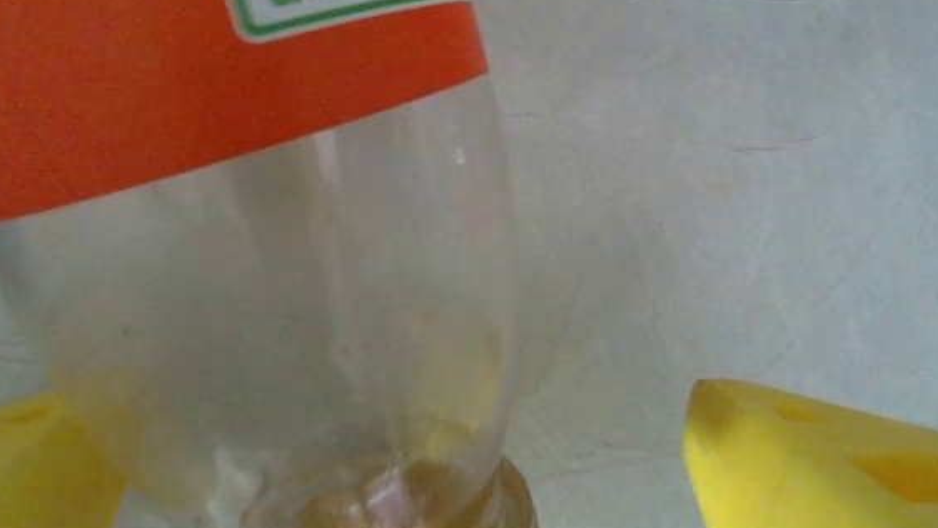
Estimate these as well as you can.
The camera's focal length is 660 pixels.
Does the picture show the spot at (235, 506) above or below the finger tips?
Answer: The spot at (235, 506) appears below the finger tips in the picture.
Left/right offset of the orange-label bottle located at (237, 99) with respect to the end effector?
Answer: I need to move sideways to line up with the orange-label bottle located at (237, 99), and the move is 1.3 centimetres to the left.
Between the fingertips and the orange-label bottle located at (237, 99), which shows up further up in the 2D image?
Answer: The orange-label bottle located at (237, 99) is further up in the 2D image.
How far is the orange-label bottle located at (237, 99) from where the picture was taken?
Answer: The estimated depth of the orange-label bottle located at (237, 99) from the camera is 4.9 centimetres.
